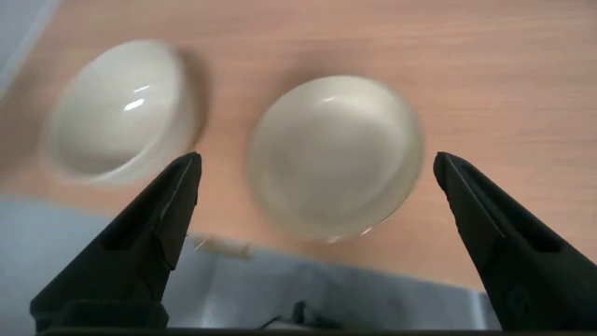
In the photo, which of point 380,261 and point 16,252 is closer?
point 380,261

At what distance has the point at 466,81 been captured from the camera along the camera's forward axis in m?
0.233

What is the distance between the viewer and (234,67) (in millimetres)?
315

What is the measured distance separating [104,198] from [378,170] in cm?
26.5

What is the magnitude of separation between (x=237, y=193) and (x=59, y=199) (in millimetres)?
213

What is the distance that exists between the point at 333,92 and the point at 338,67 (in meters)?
0.028

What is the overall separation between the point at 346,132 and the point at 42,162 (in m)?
0.355

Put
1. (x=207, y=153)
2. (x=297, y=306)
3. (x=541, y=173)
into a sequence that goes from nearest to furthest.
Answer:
1. (x=541, y=173)
2. (x=207, y=153)
3. (x=297, y=306)

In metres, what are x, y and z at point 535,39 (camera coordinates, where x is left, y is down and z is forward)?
(-0.182, -0.097, 0.229)

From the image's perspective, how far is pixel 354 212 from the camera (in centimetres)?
22.1

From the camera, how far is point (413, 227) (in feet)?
0.672

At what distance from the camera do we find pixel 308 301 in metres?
0.955

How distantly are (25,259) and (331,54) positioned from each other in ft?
1.937

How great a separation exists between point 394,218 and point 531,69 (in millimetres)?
150

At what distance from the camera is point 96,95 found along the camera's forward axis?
12.50 inches

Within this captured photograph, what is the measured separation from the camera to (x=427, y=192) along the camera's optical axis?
0.691 feet

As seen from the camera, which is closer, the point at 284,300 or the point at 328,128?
the point at 328,128

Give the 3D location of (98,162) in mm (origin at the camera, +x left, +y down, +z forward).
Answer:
(198, -5, 302)

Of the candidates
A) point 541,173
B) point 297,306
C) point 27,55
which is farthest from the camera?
point 297,306

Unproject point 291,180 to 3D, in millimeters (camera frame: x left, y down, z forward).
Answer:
(4, 11, 245)

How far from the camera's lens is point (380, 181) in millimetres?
223

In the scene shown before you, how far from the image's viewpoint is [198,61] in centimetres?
33.7

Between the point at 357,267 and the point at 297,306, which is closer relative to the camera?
the point at 357,267
